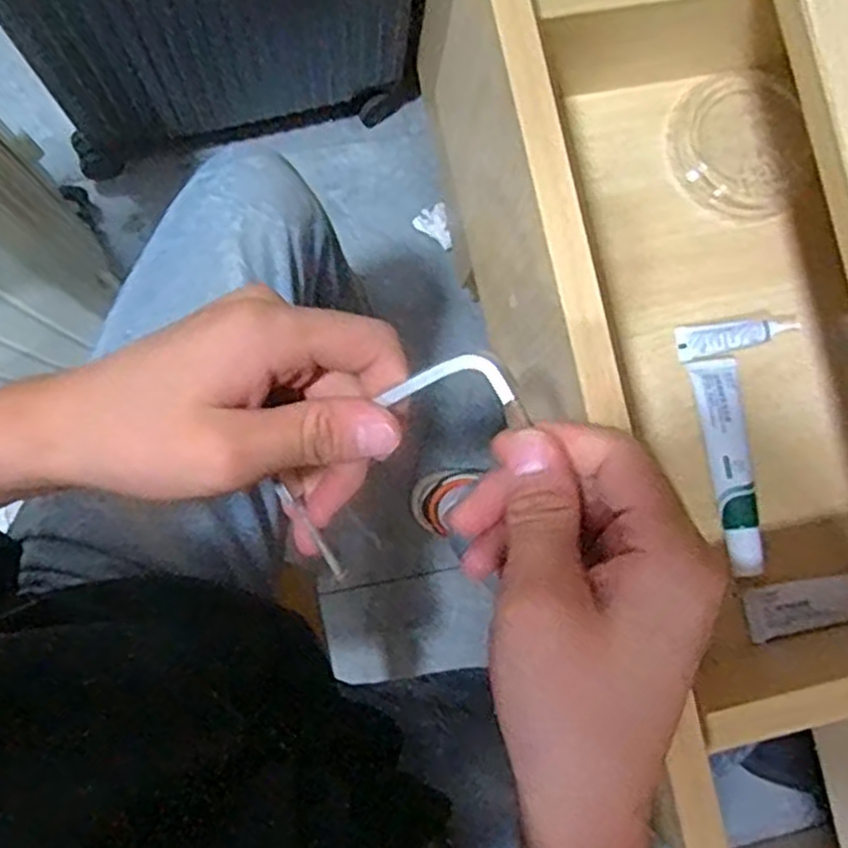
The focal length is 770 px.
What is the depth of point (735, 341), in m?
0.432
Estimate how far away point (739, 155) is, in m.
0.447
